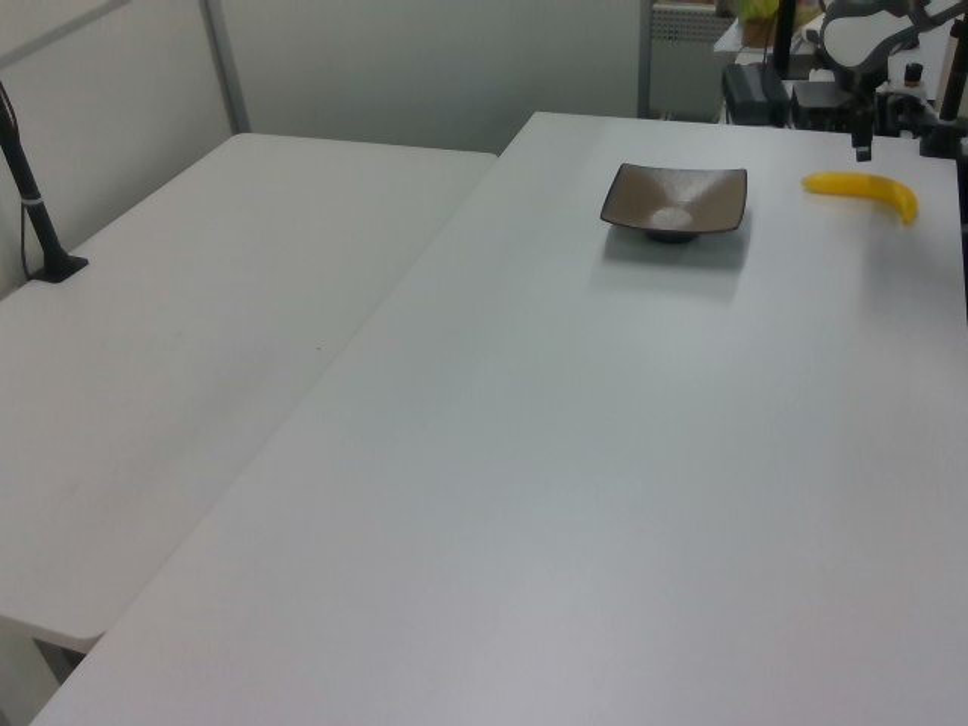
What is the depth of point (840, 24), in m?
1.169
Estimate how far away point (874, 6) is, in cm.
112.2
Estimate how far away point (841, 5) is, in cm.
116.8
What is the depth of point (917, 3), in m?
1.075
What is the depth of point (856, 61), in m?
1.182
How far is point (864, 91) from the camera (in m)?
1.353
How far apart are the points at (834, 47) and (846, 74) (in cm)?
17.2
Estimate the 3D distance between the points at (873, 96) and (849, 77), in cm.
6.1
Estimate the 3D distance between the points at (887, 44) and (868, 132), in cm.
24.0
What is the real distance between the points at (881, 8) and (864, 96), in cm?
25.8
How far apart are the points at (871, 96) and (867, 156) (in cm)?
9.0
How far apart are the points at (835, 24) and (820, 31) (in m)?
0.177
